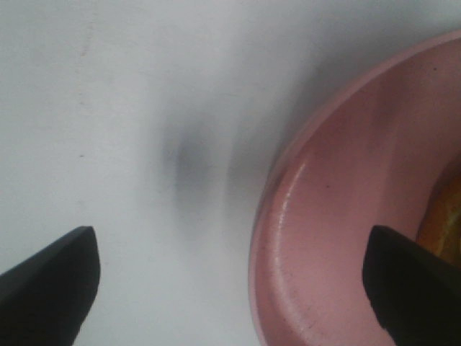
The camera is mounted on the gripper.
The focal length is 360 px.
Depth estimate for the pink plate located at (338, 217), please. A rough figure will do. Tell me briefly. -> 18 centimeters, roughly.
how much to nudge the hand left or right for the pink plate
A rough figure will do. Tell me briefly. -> About 6 centimeters right.
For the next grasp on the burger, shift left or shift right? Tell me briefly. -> Confirmed: right.
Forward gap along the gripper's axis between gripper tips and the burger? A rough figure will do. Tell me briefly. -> Approx. 5 centimeters.
